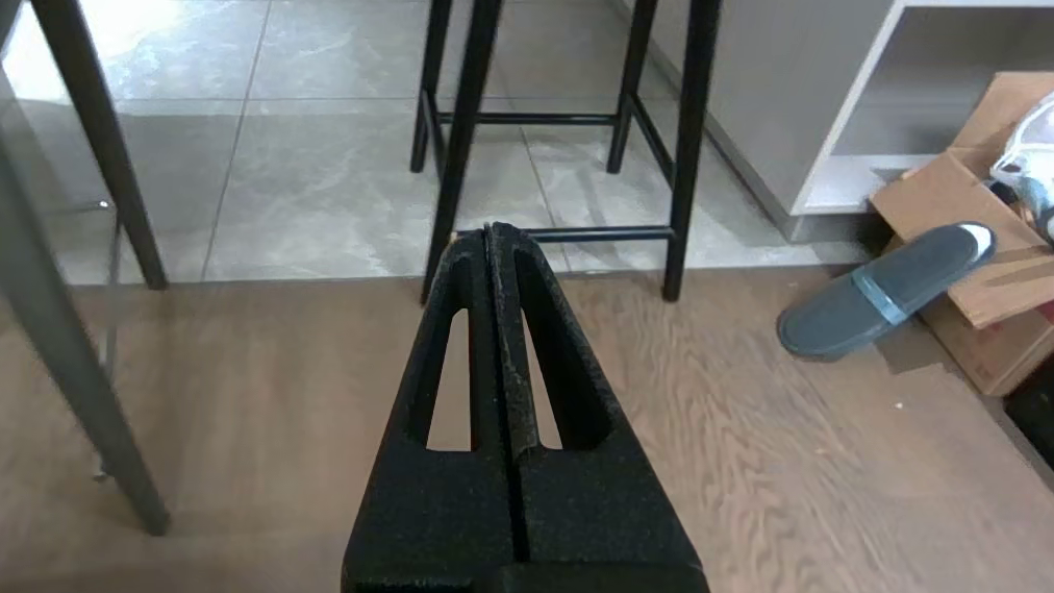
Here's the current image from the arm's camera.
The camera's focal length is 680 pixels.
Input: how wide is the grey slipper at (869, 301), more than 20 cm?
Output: No.
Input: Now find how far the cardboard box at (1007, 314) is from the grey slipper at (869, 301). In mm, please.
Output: Estimated: 156 mm.
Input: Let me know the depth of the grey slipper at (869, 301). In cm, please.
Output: That's 97.4 cm.
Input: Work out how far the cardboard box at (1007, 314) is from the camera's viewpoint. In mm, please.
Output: I'd estimate 874 mm.
